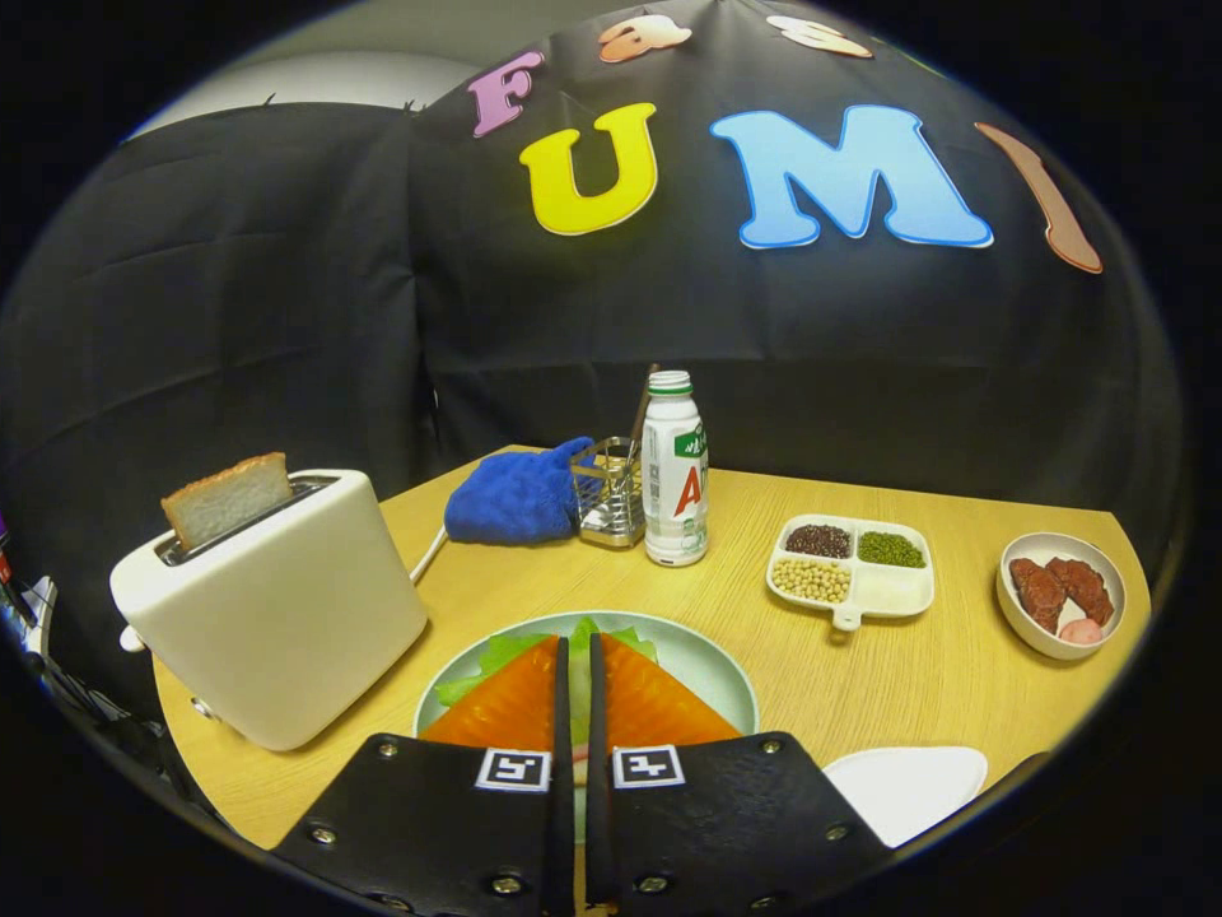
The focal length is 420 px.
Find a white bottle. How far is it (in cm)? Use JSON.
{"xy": [676, 437], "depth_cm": 35.7}
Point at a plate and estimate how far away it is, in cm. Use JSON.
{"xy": [699, 664], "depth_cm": 24.5}
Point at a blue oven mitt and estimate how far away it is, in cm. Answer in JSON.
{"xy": [512, 507], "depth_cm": 46.8}
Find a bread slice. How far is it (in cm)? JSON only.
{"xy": [234, 494], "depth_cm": 21.4}
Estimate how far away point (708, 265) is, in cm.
51.5
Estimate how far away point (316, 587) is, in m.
0.218
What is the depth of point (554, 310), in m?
0.720
